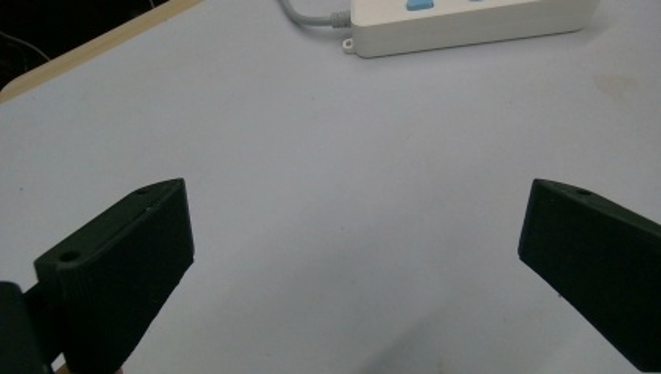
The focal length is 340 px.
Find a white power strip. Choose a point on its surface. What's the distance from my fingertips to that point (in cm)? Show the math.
Where the fingertips would meet: at (359, 209), depth ≈ 11.4 cm
White power strip: at (398, 27), depth ≈ 24.2 cm
Forward = object depth - fingertip depth = 24.2 - 11.4 = 12.8 cm
Right of the fingertips ≈ 3.9 cm
Down from the fingertips ≈ -12.2 cm
Straight-line distance = √(forward² + right² + down²) = √(12.8² + 3.9² + (-12.2)²) = 18.1 cm
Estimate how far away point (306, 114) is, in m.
0.242
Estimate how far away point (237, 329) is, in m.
0.165
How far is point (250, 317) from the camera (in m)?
0.167
